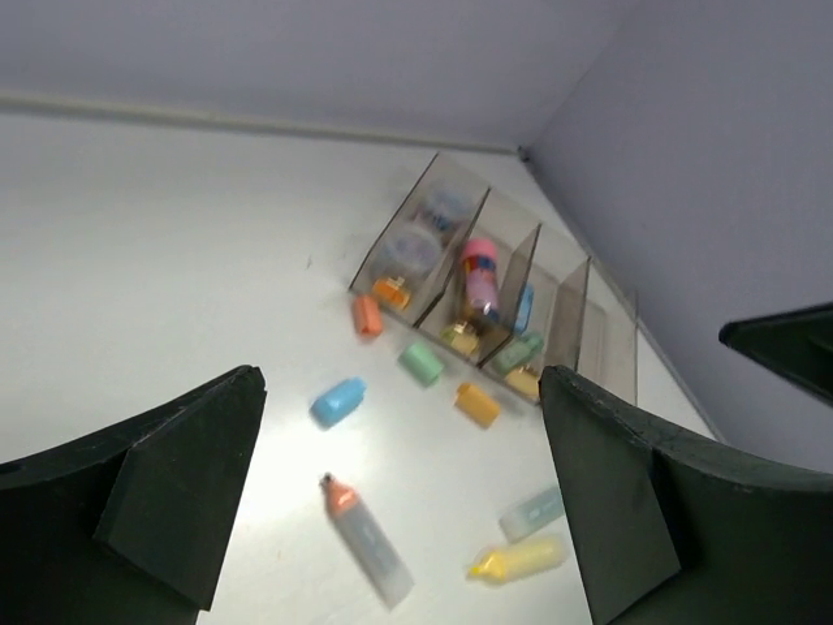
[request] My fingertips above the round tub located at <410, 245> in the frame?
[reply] no
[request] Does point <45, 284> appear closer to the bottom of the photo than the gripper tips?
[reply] no
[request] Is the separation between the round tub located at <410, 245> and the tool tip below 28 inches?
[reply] yes
